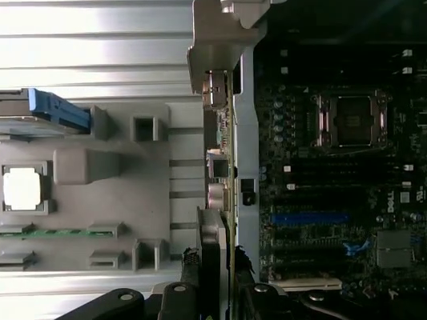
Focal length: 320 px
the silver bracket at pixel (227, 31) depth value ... 5 inches
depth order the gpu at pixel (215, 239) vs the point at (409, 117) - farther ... The point at (409, 117)
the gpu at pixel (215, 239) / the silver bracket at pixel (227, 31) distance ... 3 inches
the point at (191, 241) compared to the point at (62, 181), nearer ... The point at (62, 181)
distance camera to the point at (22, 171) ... 14 inches
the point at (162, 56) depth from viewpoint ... 15 inches
